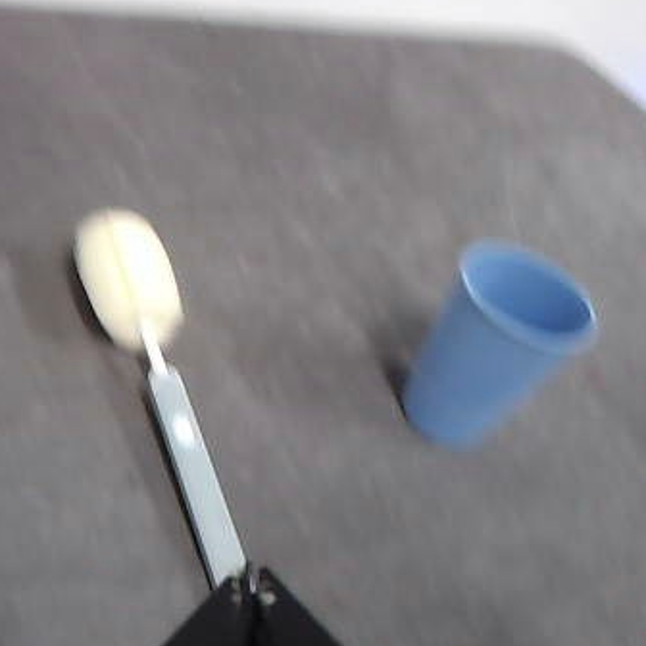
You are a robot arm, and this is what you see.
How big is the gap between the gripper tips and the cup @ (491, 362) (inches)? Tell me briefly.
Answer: Measured at the fingertips, my distance to the cup @ (491, 362) is 14.6 inches.
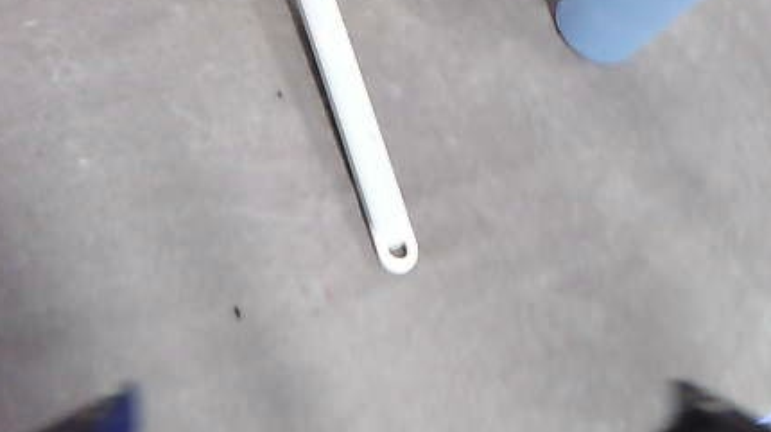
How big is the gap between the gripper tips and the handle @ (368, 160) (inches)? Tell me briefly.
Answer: Measured at the fingertips, my distance to the handle @ (368, 160) is 10.5 inches.
